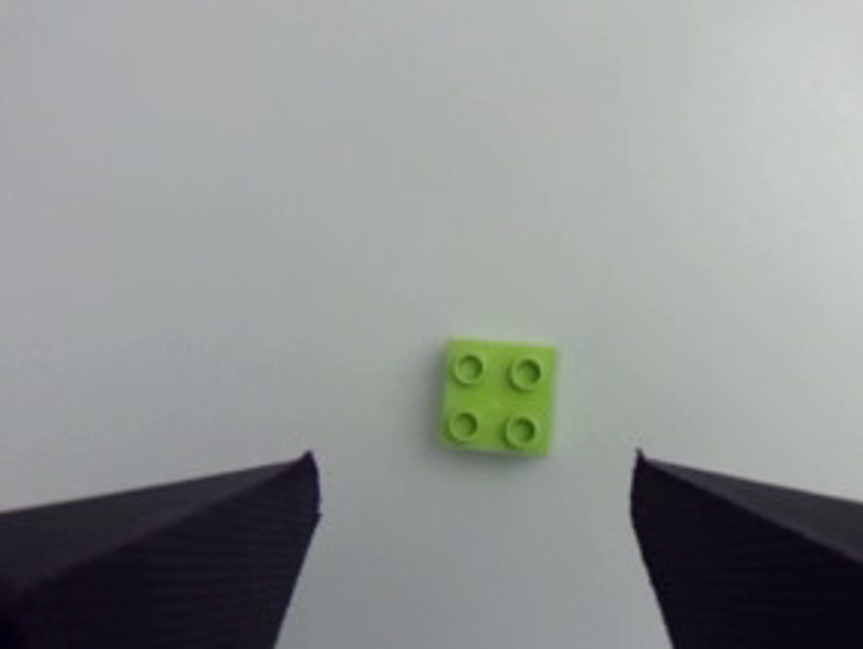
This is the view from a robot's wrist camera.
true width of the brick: 34 millimetres.
